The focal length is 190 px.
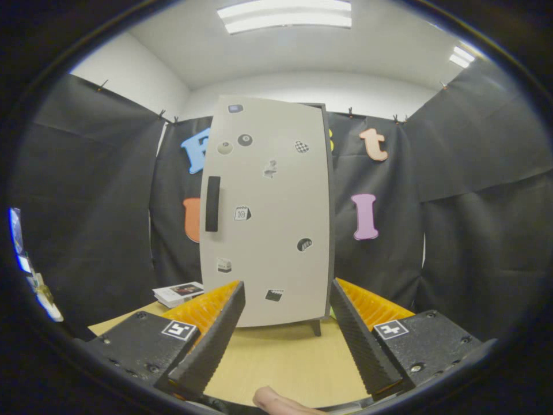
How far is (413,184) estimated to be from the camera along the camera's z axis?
3.427 feet

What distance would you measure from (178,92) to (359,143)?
2385 millimetres

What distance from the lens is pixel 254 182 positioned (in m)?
0.48

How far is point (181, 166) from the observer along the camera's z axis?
3.747 feet

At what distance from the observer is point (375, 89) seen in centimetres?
150.1

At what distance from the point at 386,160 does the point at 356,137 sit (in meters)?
0.28

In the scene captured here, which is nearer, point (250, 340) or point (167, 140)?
point (250, 340)

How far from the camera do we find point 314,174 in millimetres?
541

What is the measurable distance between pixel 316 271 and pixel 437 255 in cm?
94.0

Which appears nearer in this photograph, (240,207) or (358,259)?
(240,207)

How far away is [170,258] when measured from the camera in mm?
995

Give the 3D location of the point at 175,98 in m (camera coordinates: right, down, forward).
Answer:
(-1.325, -1.638, 1.801)

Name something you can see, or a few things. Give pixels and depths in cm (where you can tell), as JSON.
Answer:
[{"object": "shoe cabinet", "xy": [266, 213], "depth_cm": 48.6}, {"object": "dark vertical handle", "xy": [212, 203]}, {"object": "wooden table", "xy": [278, 358]}, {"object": "small white box", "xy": [178, 294], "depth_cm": 62.5}]

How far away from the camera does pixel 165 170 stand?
3.662 feet

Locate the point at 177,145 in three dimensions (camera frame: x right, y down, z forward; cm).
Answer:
(-72.9, -52.8, 118.8)

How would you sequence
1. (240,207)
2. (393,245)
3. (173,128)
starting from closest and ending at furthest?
(240,207)
(393,245)
(173,128)

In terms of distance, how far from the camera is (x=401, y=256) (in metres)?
0.99

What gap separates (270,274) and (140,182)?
1.08 metres
